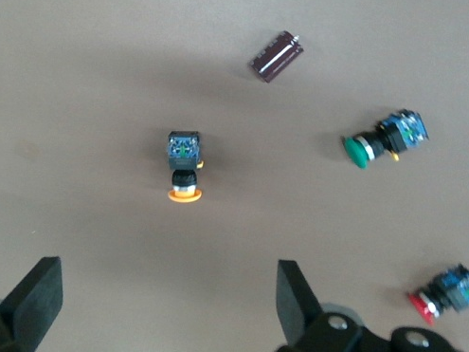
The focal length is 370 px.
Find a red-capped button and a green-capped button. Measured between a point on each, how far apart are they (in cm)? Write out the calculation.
Red-capped button: pixel (449, 293), depth ≈ 43.7 cm
Green-capped button: pixel (385, 142), depth ≈ 39.9 cm
Difference across the image ≈ 20.7 cm
Depth difference = 43.7 - 39.9 = 3.8 cm
Straight-line distance = sqrt(difference across the image^2 + depth difference^2) = sqrt(20.7^2 + 3.8^2) = 21.0 cm
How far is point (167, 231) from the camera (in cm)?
47.2
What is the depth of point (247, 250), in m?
0.47
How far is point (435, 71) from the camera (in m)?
0.40
